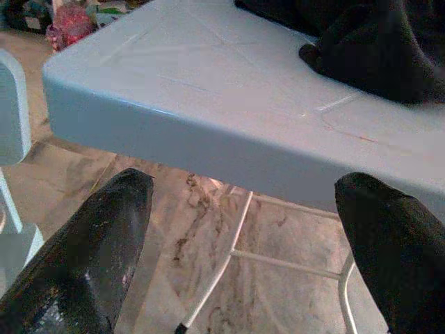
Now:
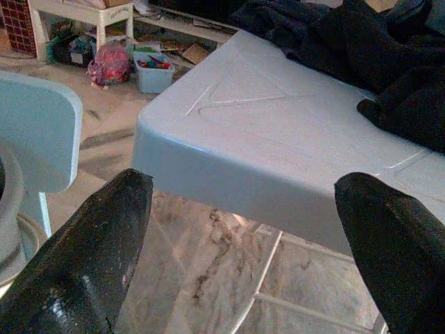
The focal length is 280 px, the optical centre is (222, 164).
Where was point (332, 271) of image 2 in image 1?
[306, 225]
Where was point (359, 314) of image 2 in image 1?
[330, 261]
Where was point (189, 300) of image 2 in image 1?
[170, 263]
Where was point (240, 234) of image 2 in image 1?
[217, 197]
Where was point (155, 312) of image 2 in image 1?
[137, 276]
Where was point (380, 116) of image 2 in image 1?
[318, 60]
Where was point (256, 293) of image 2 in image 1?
[232, 251]
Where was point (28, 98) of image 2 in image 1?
out of view
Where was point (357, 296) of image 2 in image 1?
[329, 246]
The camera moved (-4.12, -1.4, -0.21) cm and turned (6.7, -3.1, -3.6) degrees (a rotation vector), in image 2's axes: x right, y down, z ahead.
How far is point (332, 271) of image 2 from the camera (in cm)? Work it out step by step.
In image 1: (306, 225)
Lens distortion: small
Corrected for the turn = (306, 225) rotated by (-6.7, 3.1, 3.6) degrees = (321, 268)
Disparity in x = 321 - 332 = -11 px
Pixels from centre = 321 - 222 = 99 px
Depth = (focal length * move right - pixels from centre * move ahead) / disparity = (280 * (-4.12) - 99 * (-0.21)) / (-11) = (-1153.6 - (-20.79)) / (-11) = -1132.81 / (-11) = 103.0 cm
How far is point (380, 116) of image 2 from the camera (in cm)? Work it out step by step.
In image 1: (318, 60)
Lens distortion: small
Corrected for the turn = (318, 60) rotated by (-6.7, 3.1, 3.6) degrees = (337, 101)
Disparity in x = 337 - 380 = -43 px
Pixels from centre = 337 - 222 = 115 px
Depth = (focal length * move right - pixels from centre * move ahead) / disparity = (280 * (-4.12) - 115 * (-0.21)) / (-43) = (-1153.6 - (-24.15)) / (-43) = -1129.45 / (-43) = 26.3 cm
